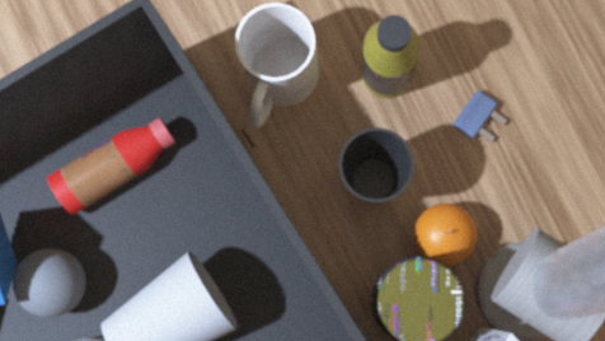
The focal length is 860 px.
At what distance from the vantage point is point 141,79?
905 millimetres

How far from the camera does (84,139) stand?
90.9 centimetres

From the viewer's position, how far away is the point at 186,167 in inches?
35.40

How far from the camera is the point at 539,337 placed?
82.5 cm

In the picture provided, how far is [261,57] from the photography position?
2.990ft

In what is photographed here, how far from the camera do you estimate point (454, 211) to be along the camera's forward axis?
830 millimetres

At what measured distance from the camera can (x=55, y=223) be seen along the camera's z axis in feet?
2.946

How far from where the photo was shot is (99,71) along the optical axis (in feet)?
2.717

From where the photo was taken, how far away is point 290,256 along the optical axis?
2.886 ft
